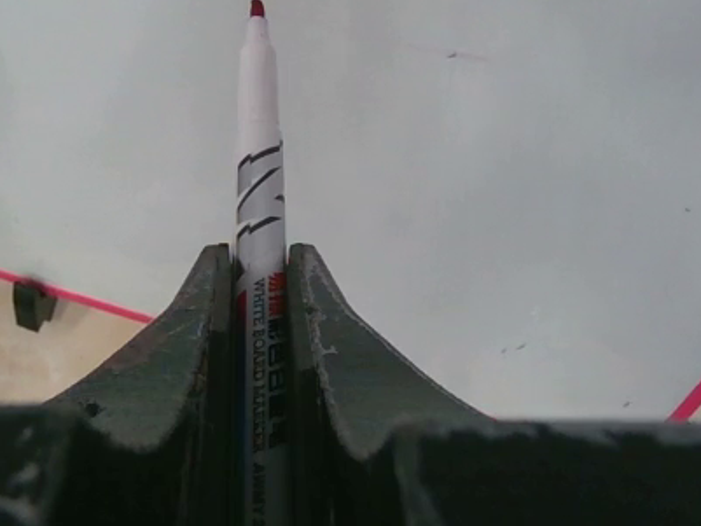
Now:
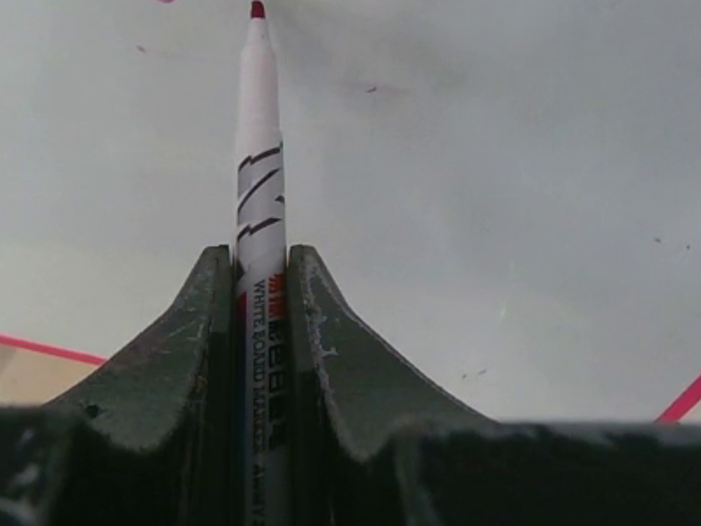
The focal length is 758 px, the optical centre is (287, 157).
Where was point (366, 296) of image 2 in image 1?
[417, 289]
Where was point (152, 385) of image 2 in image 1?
on the gripper
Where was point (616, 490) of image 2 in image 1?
on the gripper
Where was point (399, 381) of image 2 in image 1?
on the gripper
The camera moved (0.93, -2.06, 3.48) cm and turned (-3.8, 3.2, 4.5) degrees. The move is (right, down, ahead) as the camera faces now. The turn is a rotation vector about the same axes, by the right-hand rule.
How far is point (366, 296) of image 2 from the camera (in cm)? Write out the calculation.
Match in image 1: (417, 289)
Lens distortion: small
Corrected for the turn = (417, 289) rotated by (3.8, -3.2, -4.5) degrees = (381, 228)
Parallax in y = 228 - 296 = -68 px
Pixels from centre = 228 - 157 = 71 px
Depth = (focal length × move down - pixels from centre × move ahead) / parallax = (758 × (-2.06) - 71 × 3.48) / (-68) = (-1561.48 - 247.08) / (-68) = -1808.56 / (-68) = 26.6 cm
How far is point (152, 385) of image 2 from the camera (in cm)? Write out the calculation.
Match in image 1: it moves with the camera, so can't triangulate
Estimated depth ≈ 7.8 cm
